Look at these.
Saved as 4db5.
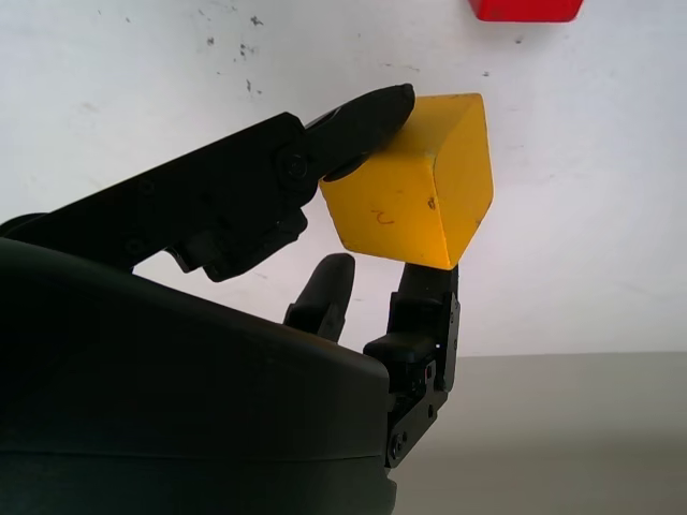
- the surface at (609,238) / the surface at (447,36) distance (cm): 29.4
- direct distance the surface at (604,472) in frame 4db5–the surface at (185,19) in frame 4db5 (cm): 90.0
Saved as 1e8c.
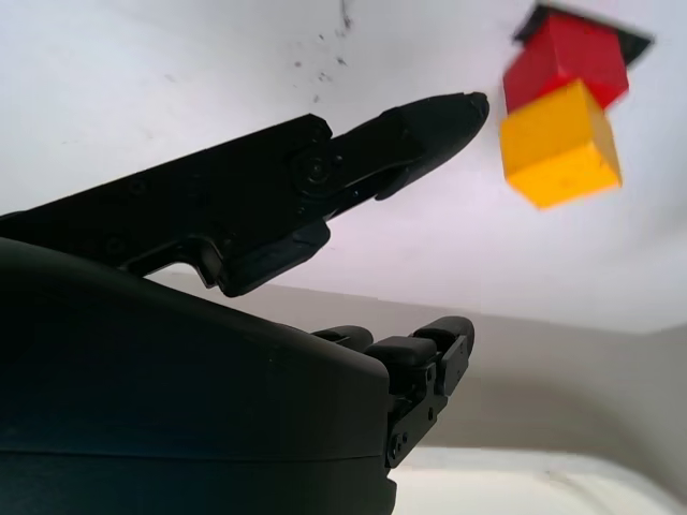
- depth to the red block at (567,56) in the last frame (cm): 23.4
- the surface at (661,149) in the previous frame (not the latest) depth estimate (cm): 32.9
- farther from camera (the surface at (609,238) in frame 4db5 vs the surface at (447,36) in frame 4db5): surface at (609,238) in frame 4db5
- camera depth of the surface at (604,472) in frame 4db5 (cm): 73.9
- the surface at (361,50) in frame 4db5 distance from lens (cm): 25.3
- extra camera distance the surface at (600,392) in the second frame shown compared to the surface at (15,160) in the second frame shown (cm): 59.7
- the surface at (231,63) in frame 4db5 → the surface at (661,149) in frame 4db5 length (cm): 32.7
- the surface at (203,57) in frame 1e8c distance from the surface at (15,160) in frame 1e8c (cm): 27.1
